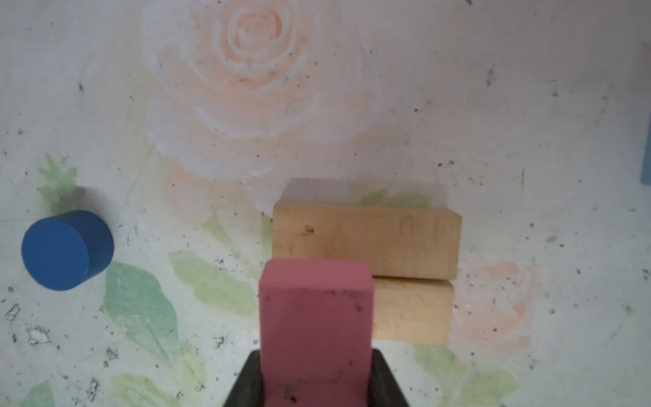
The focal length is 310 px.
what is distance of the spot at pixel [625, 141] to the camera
5.2 inches
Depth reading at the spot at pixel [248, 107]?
5.2 inches
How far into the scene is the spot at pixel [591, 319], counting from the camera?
5.7 inches
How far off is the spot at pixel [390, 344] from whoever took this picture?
5.9 inches
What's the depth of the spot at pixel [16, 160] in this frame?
5.4 inches
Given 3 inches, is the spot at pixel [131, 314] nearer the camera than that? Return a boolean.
False
